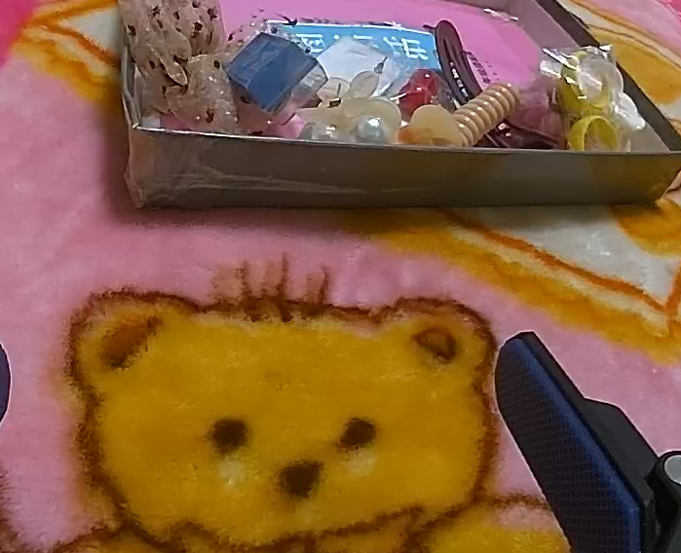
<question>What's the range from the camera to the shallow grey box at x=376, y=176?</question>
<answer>24.5 centimeters</answer>
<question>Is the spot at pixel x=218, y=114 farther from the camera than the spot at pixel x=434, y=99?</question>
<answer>no</answer>
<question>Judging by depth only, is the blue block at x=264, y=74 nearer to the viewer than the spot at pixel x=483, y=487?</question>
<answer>no</answer>
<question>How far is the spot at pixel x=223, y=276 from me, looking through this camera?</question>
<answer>21.7 centimeters</answer>
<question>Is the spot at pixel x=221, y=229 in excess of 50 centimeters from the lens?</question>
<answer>no</answer>
